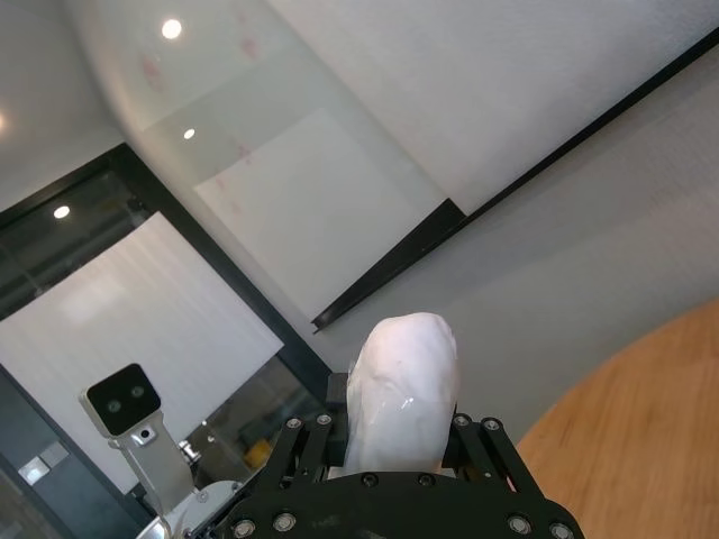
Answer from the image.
Q: Find which of the point at x=406, y=386 and pixel x=130, y=207 lies farther from the camera.
A: pixel x=130, y=207
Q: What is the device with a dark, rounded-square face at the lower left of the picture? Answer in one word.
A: Camera
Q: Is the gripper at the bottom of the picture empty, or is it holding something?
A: It is holding a white, shiny object between its fingers.
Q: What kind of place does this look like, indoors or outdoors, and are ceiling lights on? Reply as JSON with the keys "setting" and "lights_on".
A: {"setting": "indoors", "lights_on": true}
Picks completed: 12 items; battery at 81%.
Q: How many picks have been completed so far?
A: 12 items
